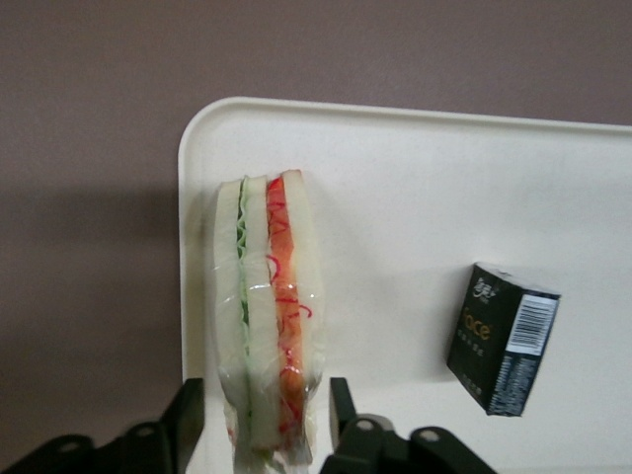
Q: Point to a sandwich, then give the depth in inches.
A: (266,317), 5.7 inches
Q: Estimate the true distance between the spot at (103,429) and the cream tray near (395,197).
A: 9.3 inches
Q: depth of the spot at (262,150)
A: 8.7 inches
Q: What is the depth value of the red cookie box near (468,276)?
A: I can't find the red cookie box in this picture.
